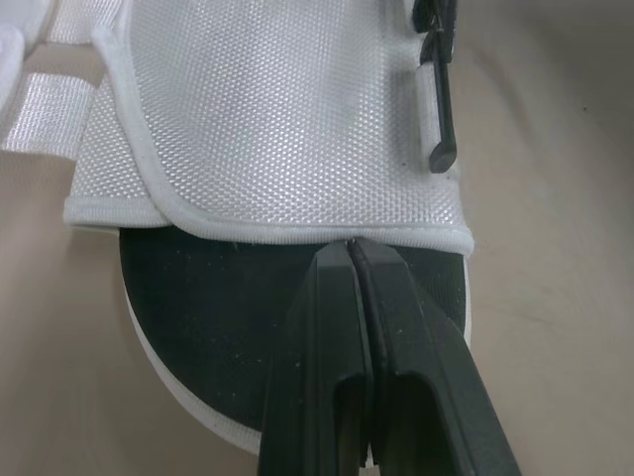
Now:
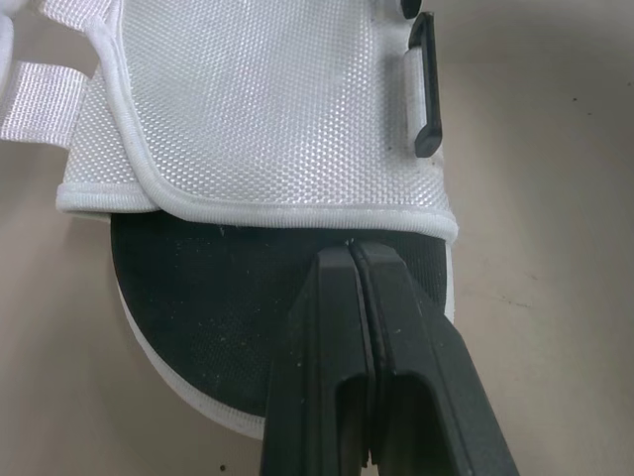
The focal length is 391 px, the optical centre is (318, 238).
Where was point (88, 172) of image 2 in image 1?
[97, 185]
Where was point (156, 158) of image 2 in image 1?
[168, 173]
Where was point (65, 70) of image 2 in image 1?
[72, 80]
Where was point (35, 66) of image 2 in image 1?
[42, 77]
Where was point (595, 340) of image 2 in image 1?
[607, 354]
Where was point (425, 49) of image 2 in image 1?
[437, 64]
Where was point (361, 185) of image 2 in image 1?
[374, 204]
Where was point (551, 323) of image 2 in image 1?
[562, 336]
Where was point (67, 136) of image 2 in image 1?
[74, 147]
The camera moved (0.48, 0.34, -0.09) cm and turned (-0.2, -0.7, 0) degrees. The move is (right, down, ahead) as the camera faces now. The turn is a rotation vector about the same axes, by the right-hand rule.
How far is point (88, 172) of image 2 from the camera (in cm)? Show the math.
Same point in image 1: (97, 185)
Lens distortion: small
Corrected for the turn = (97, 185) rotated by (0.2, 0.7, 0) degrees = (103, 184)
Disparity in x = 103 - 88 = 15 px
Pixels from centre = 103 - 318 = -215 px
Depth = (focal length * move right - pixels from centre * move ahead) / disparity = (391 * 0.48 - (-215) * (-0.09)) / 15 = (187.68 - 19.35) / 15 = 168.33 / 15 = 11.2 cm
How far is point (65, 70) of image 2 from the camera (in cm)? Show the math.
Same point in image 1: (72, 80)
Lens distortion: small
Corrected for the turn = (72, 80) rotated by (0.2, 0.7, 0) degrees = (78, 80)
Disparity in x = 78 - 65 = 13 px
Pixels from centre = 78 - 318 = -240 px
Depth = (focal length * move right - pixels from centre * move ahead) / disparity = (391 * 0.48 - (-240) * (-0.09)) / 13 = (187.68 - 21.6) / 13 = 166.08 / 13 = 12.8 cm
